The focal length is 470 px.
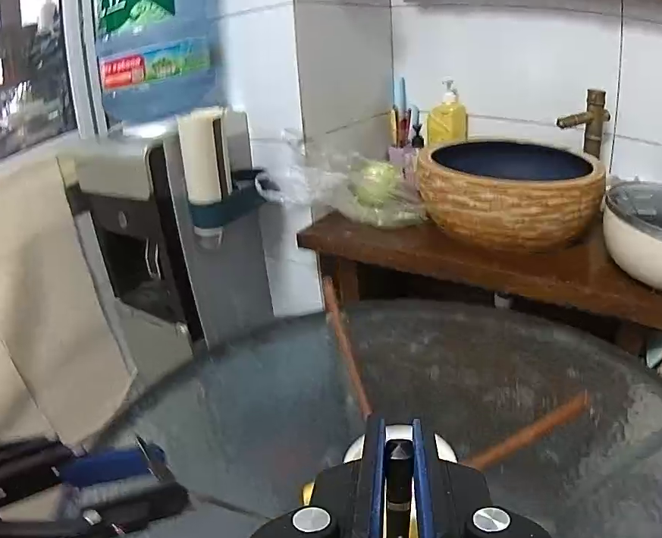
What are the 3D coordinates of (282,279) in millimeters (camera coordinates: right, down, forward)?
(-125, 26, 1196)

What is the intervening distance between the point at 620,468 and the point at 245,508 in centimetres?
39.2

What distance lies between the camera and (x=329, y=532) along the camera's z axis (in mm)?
72

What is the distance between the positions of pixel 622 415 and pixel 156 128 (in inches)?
37.57

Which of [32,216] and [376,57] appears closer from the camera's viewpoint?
[32,216]

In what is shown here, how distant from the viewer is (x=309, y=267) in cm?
112.0

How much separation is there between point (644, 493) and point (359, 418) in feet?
1.076

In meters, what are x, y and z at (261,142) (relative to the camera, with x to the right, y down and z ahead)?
(-0.163, -0.289, 1.035)

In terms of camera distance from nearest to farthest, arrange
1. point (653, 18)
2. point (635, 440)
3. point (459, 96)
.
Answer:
1. point (635, 440)
2. point (653, 18)
3. point (459, 96)

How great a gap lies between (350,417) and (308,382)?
0.280 feet

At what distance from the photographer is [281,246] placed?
3.759ft

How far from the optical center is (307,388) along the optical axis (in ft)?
1.872

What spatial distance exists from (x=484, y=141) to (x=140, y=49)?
31.08 inches

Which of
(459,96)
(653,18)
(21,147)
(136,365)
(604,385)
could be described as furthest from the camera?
(136,365)

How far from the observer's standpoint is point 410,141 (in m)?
1.203

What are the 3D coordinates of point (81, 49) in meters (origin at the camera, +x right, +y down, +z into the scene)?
(-0.645, -0.557, 0.966)

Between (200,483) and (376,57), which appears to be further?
(376,57)

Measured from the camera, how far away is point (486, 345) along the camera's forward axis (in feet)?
1.976

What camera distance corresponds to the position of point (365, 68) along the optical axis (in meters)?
1.095

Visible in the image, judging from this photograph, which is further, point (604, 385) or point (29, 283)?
point (29, 283)

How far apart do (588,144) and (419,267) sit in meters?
0.503

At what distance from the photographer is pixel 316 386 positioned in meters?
0.572

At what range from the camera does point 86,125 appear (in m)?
1.048
